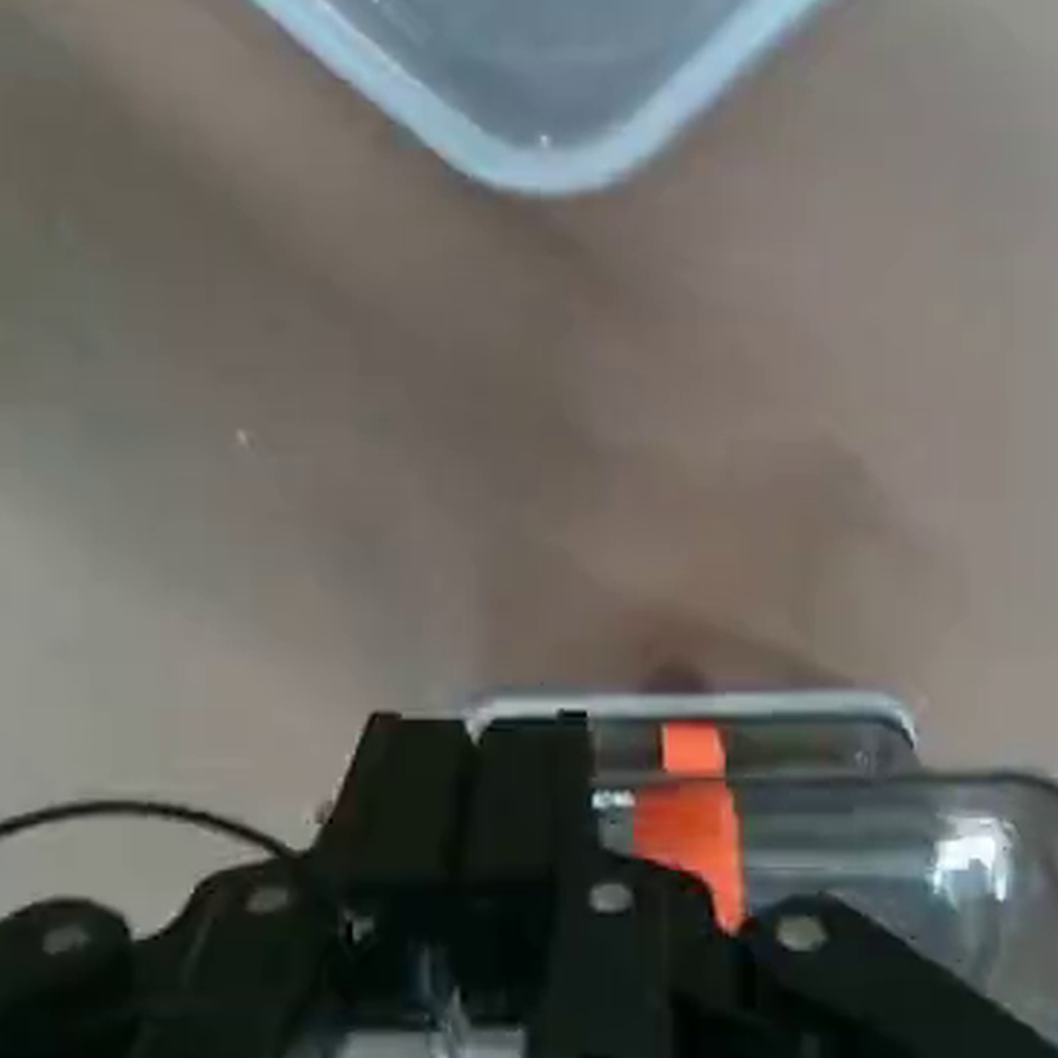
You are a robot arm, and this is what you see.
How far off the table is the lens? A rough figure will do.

It's 22 centimetres up.

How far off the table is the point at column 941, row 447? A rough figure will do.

It's 0 centimetres up.

